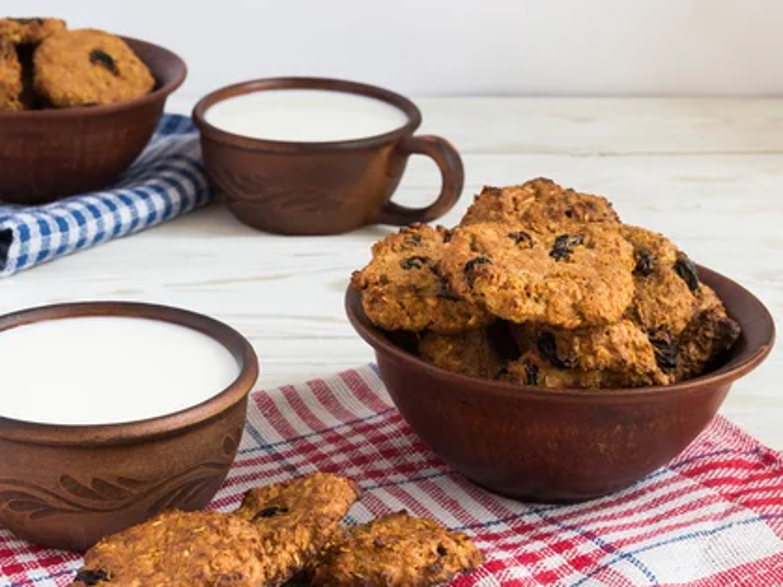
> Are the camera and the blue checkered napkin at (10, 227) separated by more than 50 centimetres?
Yes
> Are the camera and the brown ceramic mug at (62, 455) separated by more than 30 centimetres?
Yes
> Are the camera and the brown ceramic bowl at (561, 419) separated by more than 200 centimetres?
No
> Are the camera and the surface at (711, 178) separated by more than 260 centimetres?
No
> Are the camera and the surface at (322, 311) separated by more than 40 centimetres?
Yes
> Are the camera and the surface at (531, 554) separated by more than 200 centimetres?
No
